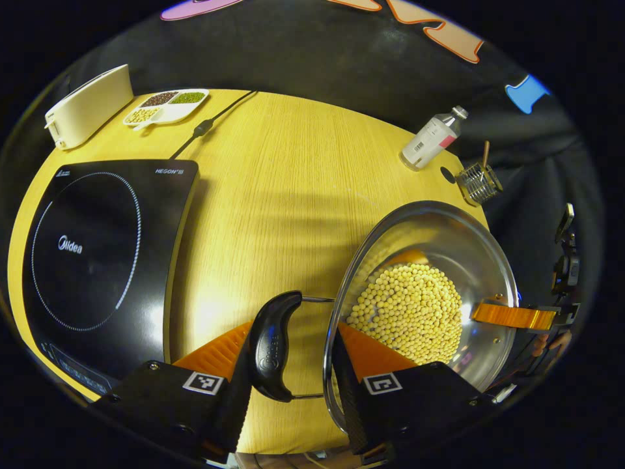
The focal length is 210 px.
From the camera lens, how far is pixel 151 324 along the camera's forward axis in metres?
0.117

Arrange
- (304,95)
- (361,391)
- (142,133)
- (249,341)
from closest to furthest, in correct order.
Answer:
(361,391), (249,341), (142,133), (304,95)

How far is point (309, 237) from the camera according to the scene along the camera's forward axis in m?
0.243

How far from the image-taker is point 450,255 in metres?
0.209

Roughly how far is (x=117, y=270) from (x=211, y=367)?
136 mm

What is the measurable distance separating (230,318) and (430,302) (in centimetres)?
21.7

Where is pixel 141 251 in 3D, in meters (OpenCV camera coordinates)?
(-0.147, 0.016, 0.135)

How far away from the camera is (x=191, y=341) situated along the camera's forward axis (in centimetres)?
15.7

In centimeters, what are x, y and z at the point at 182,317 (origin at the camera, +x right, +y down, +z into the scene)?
(-12.9, 9.5, 16.4)

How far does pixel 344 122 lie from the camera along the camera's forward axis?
36.3 centimetres

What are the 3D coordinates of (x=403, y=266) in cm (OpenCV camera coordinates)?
(10.0, 3.8, 20.8)

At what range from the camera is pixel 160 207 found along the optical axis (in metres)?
0.155

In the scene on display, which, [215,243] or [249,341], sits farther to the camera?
[215,243]

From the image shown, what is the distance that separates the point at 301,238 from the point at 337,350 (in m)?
0.155

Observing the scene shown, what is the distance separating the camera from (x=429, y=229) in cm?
19.0

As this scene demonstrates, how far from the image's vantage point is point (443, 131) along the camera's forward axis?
25.7 cm

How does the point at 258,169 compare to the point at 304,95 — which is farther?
the point at 304,95

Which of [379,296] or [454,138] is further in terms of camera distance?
[454,138]

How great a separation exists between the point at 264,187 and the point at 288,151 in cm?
8.8

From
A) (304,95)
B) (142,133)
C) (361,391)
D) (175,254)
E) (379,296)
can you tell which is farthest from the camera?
(304,95)

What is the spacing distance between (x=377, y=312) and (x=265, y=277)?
12.0 cm

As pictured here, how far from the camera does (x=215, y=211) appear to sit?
220 mm

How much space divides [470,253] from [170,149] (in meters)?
0.436
